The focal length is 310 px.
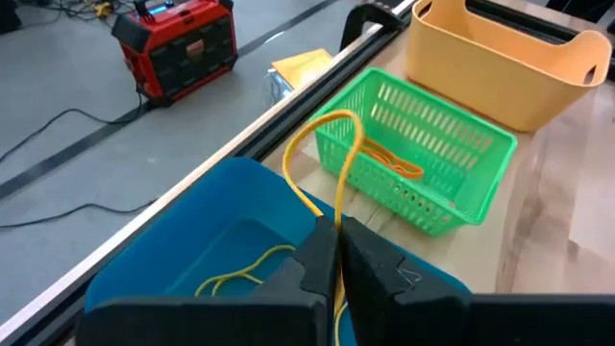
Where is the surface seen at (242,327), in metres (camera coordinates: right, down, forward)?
(-0.008, 0.017, 0.036)

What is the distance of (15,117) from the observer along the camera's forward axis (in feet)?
4.555

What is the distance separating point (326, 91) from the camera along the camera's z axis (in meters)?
0.351

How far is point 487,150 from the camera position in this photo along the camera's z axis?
285 mm

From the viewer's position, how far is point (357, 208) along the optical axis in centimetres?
28.0

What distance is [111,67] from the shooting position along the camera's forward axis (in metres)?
1.640

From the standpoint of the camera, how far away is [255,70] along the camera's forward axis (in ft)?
5.662

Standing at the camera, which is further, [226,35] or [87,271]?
[226,35]

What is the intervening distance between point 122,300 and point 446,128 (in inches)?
12.22

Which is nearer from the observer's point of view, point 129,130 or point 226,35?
point 129,130

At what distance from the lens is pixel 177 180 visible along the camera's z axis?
4.114 ft

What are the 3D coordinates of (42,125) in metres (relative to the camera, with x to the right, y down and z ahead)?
(-1.194, -0.226, 1.374)

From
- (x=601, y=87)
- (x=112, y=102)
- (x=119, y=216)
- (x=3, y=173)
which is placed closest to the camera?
(x=601, y=87)

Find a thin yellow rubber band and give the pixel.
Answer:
[331, 158]

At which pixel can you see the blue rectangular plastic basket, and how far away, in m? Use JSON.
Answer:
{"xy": [183, 252], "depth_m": 0.218}

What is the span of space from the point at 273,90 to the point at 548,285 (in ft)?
4.419

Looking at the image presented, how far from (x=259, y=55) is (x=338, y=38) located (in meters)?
0.542

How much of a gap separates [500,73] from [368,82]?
0.454ft

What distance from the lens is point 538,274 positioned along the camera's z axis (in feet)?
0.840
